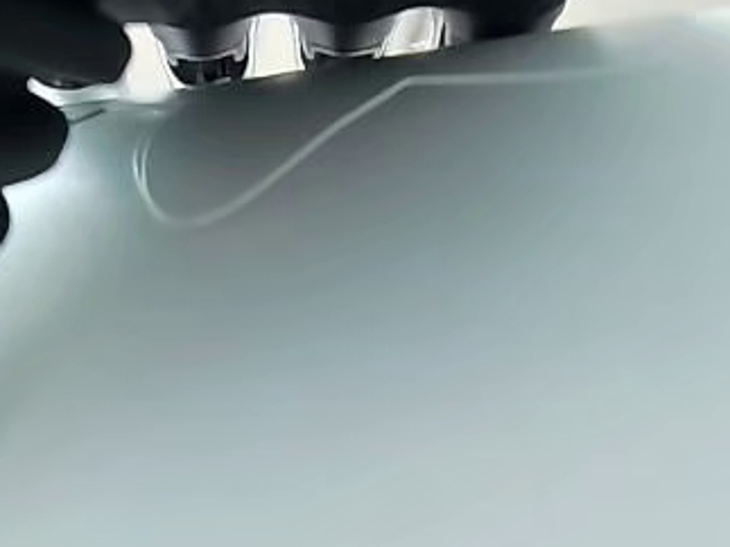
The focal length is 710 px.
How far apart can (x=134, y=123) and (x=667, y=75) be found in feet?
0.207

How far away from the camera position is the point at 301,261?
0.084 meters

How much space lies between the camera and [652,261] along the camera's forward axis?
0.260ft

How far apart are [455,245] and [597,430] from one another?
25 mm

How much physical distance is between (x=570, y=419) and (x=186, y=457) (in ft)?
0.145

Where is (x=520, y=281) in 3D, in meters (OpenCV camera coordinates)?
(0.017, 0.001, 0.082)

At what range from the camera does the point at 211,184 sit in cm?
8.7

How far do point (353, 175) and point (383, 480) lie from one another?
0.036 metres

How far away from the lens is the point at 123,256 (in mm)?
86

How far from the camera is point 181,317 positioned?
0.084 m

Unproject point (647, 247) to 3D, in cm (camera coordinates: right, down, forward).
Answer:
(2.9, -0.2, 8.0)

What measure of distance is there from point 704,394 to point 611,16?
159mm

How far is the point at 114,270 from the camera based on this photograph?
8.6cm

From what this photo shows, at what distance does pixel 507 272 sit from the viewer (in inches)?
3.23

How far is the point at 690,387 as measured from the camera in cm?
7.7

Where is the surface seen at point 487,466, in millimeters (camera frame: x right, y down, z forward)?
(13, 22, 81)

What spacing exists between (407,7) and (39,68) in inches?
1.76

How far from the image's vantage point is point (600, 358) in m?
0.080
